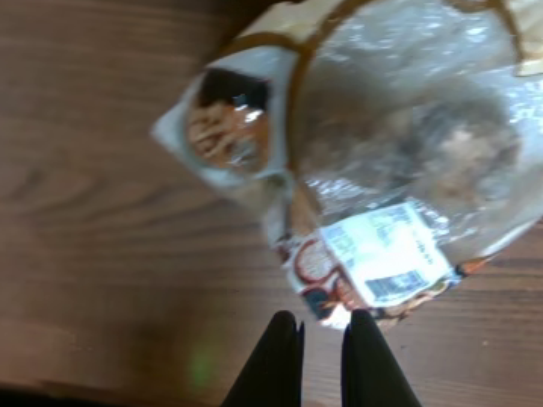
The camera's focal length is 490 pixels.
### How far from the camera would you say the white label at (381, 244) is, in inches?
The z-distance from the camera to the white label at (381, 244) is 7.0 in.

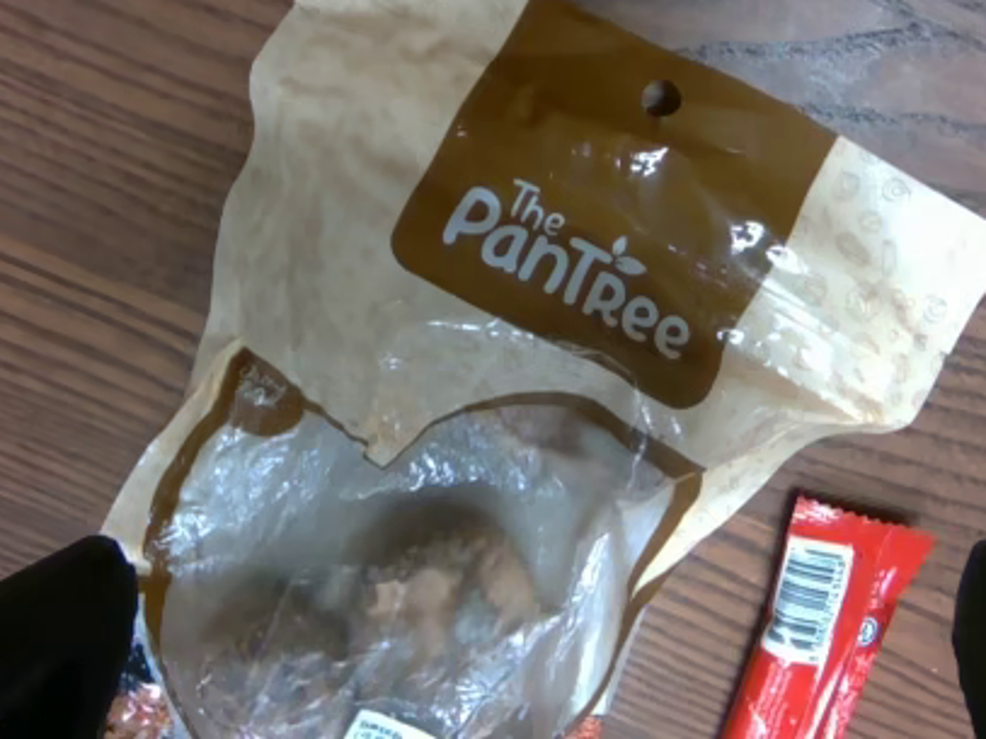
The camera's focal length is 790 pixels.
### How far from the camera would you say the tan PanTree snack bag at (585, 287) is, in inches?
The z-distance from the camera to the tan PanTree snack bag at (585, 287) is 6.1 in.

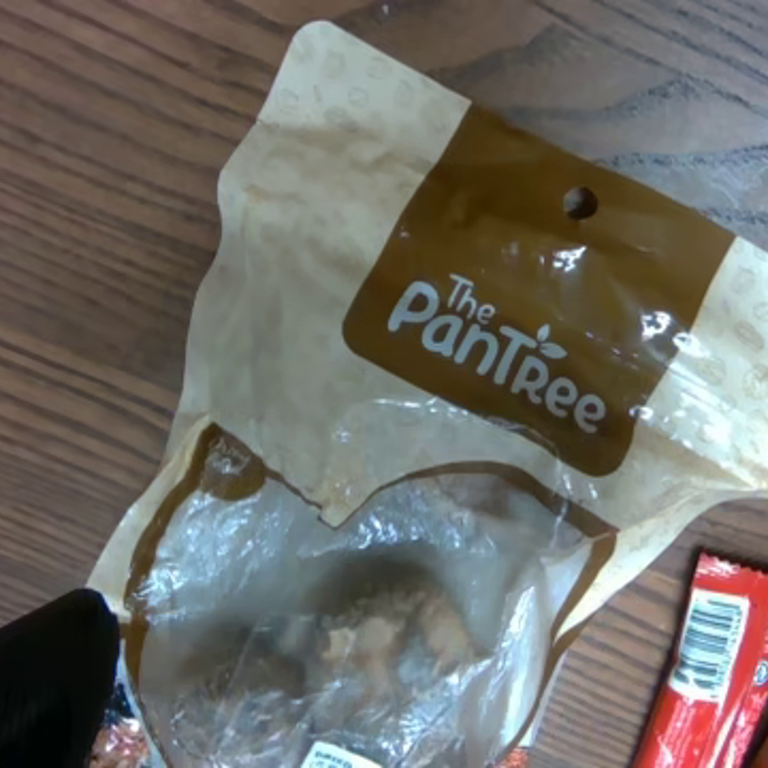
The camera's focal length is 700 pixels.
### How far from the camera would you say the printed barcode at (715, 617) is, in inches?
The z-distance from the camera to the printed barcode at (715, 617) is 7.5 in.

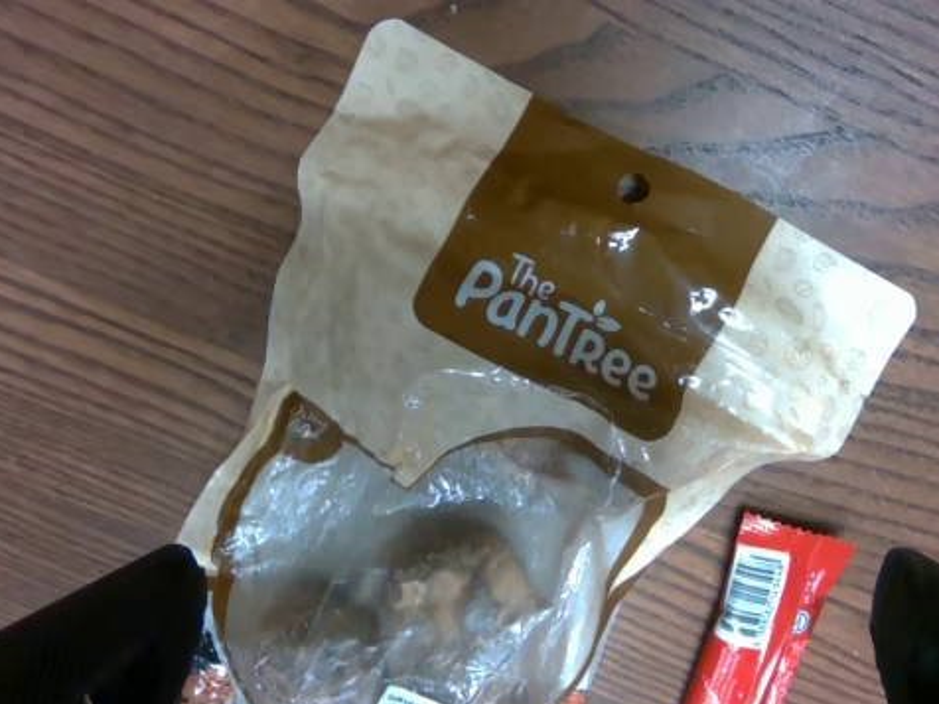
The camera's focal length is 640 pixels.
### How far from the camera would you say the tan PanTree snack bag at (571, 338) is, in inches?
The z-distance from the camera to the tan PanTree snack bag at (571, 338) is 6.1 in.

